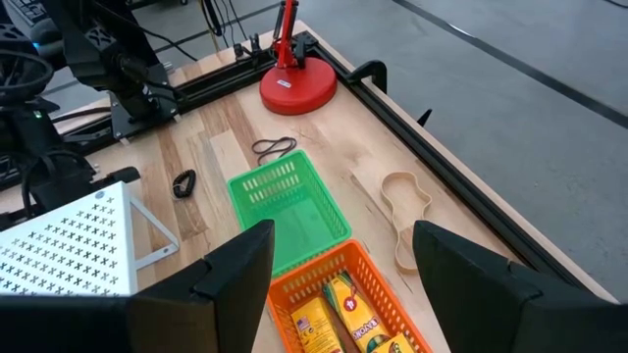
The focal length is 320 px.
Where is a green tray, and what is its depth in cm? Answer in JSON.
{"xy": [278, 192], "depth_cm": 46.6}
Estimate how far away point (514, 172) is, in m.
1.440
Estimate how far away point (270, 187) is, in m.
0.458
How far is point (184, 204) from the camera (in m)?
0.492
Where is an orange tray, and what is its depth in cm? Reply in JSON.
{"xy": [297, 285], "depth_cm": 35.1}
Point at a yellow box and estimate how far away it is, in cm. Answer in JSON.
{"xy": [310, 317], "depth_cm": 34.1}
